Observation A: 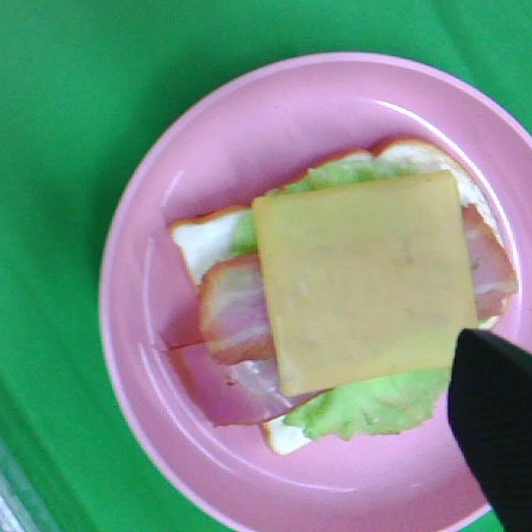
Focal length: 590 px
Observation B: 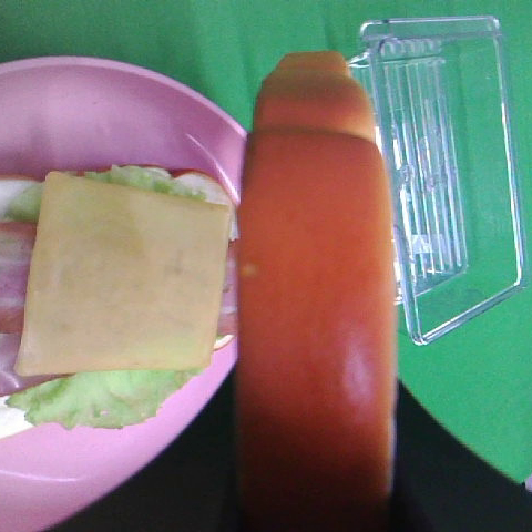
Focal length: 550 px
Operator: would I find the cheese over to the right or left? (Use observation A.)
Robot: right
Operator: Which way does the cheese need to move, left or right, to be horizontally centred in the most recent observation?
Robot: right
